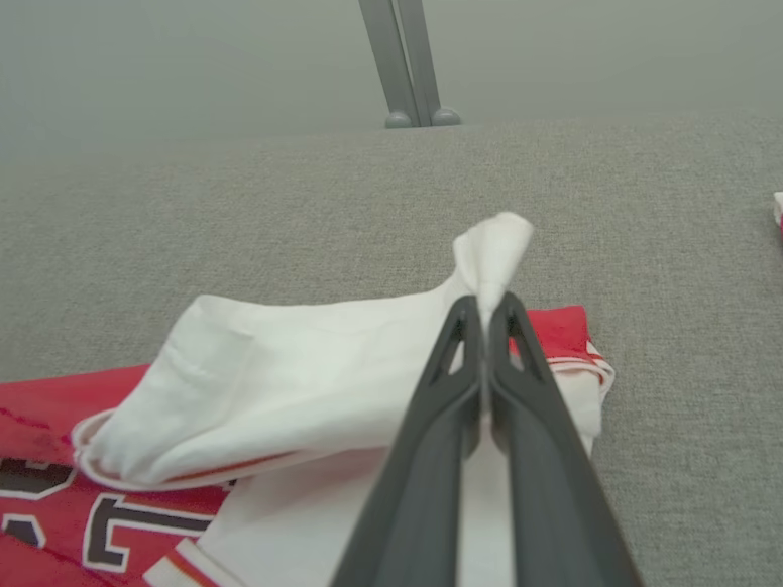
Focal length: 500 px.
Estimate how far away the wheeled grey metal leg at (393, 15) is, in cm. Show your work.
Physical size ~ 7.6 cm
Opposite edges: (364, 23), (422, 9)
Size in the image = sqrt((422 - 364)**2 + (23 - 9)**2) = 60 px
Distance from the camera = focal length * physical size / size in the image = 500 * 7.6 / 60 = 63.3 cm
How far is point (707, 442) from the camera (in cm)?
18.3
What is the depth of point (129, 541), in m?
0.18
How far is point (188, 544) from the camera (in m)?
0.17
